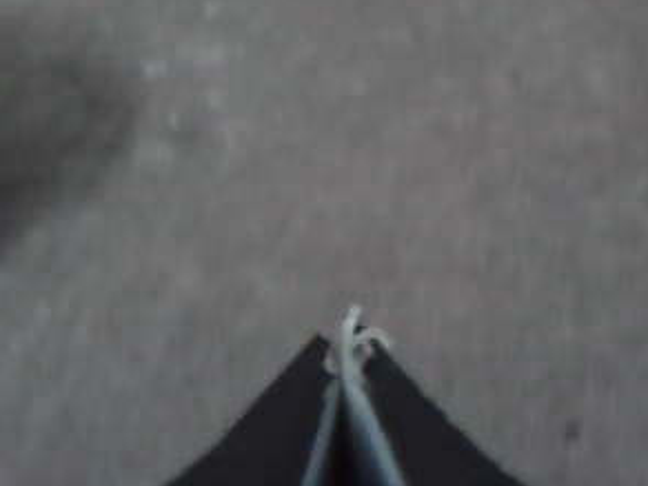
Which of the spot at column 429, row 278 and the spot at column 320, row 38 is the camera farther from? The spot at column 320, row 38.
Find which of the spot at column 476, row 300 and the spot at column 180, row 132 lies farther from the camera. The spot at column 180, row 132.
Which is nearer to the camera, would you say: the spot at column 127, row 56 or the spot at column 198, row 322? The spot at column 198, row 322.
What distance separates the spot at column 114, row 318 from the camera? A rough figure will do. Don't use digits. Three hundred forty-seven millimetres.
